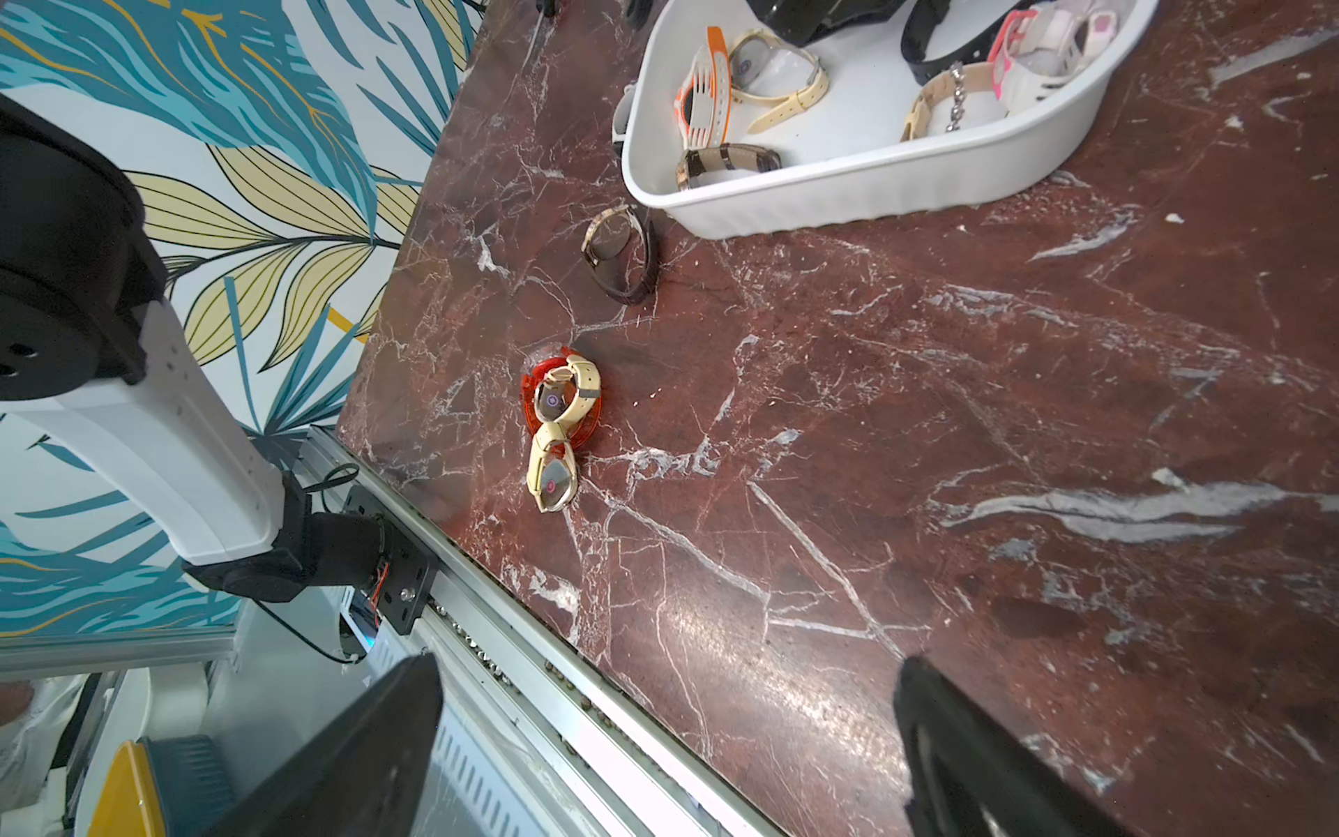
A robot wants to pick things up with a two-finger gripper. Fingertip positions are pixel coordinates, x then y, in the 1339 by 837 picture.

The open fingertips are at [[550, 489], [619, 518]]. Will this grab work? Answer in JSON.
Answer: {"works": false, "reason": "finger_hits_object"}

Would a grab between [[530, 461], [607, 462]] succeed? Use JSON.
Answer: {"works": false, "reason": "blocked"}

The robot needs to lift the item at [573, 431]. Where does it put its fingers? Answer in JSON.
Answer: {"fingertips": [[571, 393], [609, 443]]}

